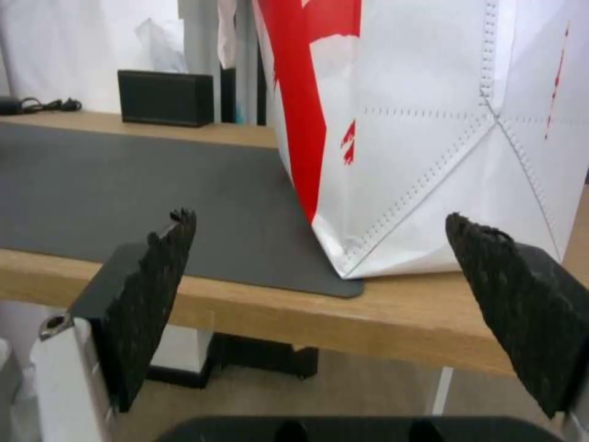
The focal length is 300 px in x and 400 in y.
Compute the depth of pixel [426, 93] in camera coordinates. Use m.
Roughly 0.193 m from the viewpoint.
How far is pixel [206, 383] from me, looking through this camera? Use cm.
The camera is 115.0 cm from pixel [206, 383].
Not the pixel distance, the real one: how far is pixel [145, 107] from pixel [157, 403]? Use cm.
roughly 79.1 cm
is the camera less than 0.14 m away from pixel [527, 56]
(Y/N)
N
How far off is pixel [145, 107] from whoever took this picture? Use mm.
Its depth is about 754 mm.
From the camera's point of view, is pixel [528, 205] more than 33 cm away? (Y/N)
N
